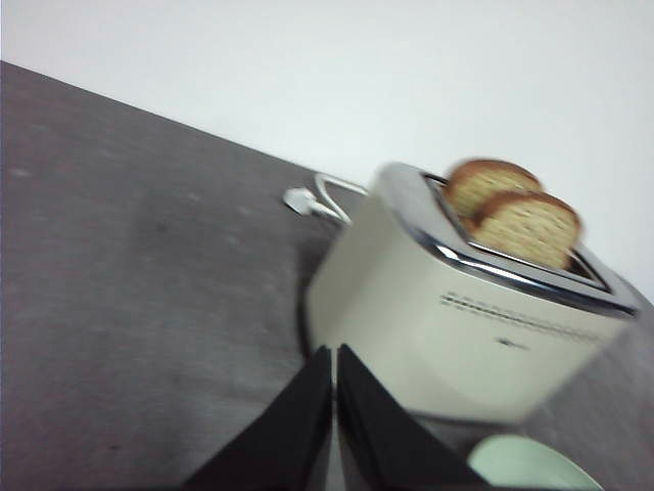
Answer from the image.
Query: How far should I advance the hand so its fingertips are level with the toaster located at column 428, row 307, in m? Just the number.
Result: 0.198
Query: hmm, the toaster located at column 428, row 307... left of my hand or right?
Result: right
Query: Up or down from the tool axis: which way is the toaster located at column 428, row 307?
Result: down
